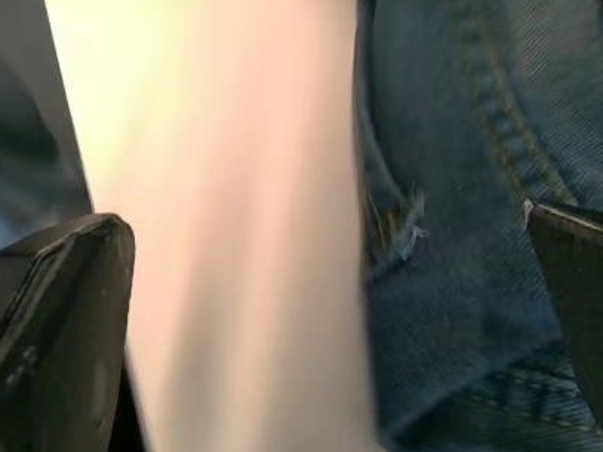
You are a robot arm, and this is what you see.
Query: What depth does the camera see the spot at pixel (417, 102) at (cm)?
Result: Looks like 17.4 centimetres.
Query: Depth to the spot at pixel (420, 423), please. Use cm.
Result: I'd say 14.5 centimetres.
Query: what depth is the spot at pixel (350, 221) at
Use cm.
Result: I'd estimate 17.7 centimetres.
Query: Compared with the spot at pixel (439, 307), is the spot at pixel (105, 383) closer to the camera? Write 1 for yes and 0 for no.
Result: 1
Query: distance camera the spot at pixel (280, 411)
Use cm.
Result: Looks like 15.8 centimetres.
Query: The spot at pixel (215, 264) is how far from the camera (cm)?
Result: Its depth is about 17.6 centimetres.
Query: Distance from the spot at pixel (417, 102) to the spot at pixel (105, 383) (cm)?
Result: Estimated: 12.6 centimetres.
